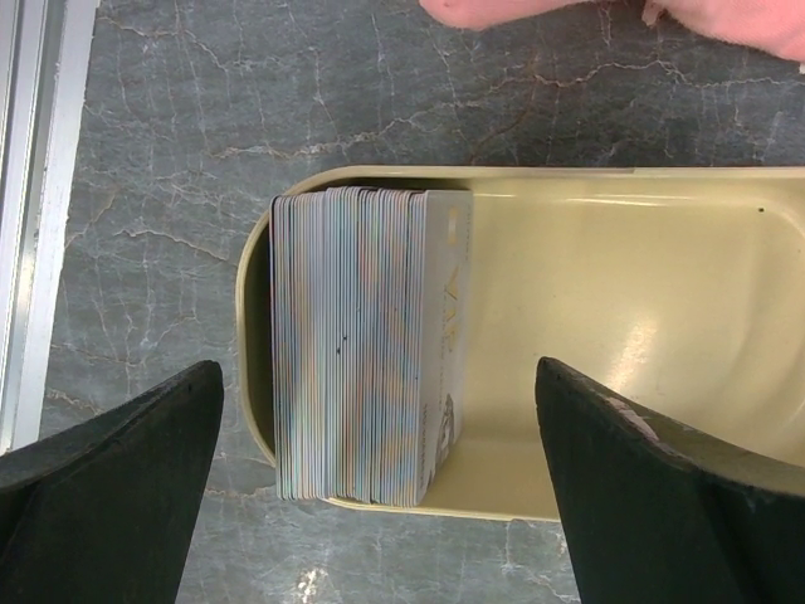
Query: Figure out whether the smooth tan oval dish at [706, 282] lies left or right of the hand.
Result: Right!
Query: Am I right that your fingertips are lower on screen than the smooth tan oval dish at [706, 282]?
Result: Yes.
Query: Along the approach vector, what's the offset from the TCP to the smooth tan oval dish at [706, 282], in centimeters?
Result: Approximately 3.6 cm.
